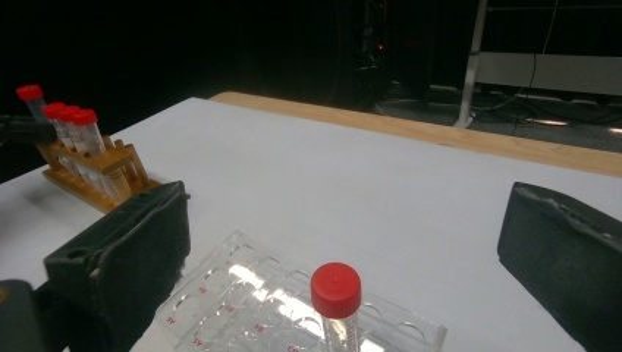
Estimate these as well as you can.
Q: Is pixel (x=440, y=43) farther from the camera than pixel (x=442, y=329)? (yes/no)
A: yes
Q: Is pixel (x=527, y=295) farther from the camera than pixel (x=414, y=24)? (yes/no)
A: no
Q: Is pixel (x=544, y=63) farther from the camera than pixel (x=131, y=156)? (yes/no)
A: yes
Q: Compute the depth of pixel (x=514, y=131) in camera coordinates. Give it in feet. No need to be exact. Say it as you would aloud.
A: five feet
